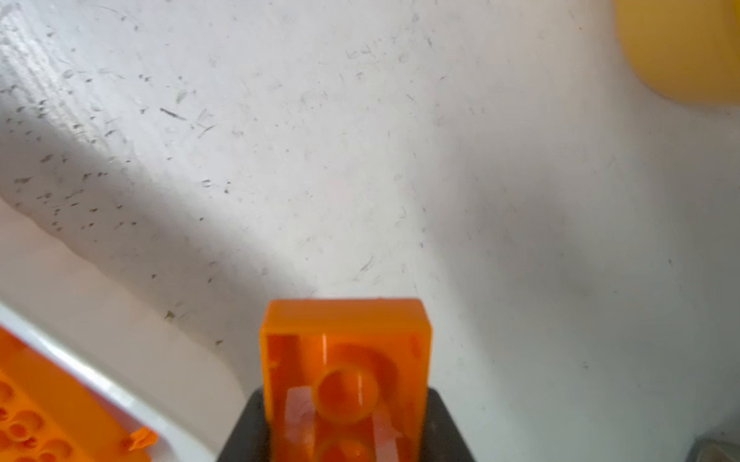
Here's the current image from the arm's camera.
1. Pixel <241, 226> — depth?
Estimated at 18.9 cm.
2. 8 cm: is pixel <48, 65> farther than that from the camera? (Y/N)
Y.
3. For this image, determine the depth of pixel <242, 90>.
17.4 cm or so.
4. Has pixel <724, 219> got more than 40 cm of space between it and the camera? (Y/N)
N.
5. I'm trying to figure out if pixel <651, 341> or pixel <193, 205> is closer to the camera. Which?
It looks like pixel <193, 205> is nearer.
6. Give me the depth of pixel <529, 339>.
About 21.8 cm.
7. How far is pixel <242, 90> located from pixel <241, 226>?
Best guess: 5.7 cm.
